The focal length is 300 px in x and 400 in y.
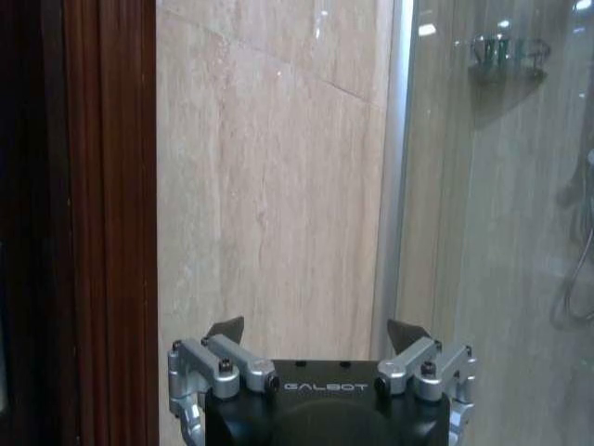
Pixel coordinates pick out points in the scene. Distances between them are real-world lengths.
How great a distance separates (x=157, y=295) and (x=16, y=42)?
192mm

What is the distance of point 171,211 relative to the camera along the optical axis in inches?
12.71

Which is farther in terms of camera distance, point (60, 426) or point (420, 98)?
point (420, 98)

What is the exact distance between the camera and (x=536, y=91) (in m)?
0.504

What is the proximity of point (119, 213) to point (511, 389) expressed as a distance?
0.631 meters

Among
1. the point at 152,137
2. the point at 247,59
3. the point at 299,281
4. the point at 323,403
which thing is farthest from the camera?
the point at 299,281

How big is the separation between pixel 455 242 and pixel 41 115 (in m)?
0.622

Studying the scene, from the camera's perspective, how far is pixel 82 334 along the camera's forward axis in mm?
270

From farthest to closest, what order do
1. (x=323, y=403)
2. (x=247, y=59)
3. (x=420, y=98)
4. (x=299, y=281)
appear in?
(x=420, y=98) → (x=299, y=281) → (x=247, y=59) → (x=323, y=403)

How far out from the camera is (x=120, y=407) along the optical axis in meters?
0.291

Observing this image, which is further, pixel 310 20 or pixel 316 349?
pixel 316 349

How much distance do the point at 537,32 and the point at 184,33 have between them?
22.01 inches

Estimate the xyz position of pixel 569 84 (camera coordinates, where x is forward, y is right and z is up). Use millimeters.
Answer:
(476, 424, 169)

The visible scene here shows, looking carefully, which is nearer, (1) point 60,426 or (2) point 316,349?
(1) point 60,426

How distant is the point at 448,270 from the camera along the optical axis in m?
0.594

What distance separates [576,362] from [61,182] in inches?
27.05

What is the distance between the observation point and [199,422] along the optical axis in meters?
0.144

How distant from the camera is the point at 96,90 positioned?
25.2 centimetres

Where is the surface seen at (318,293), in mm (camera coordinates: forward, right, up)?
(521, 31, -85)

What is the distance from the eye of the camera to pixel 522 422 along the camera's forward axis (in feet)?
1.694

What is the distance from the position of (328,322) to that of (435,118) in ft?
1.217

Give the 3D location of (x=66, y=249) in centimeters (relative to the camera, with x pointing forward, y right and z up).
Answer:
(25.8, -20.0, -1.4)

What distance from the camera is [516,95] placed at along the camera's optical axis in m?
0.524
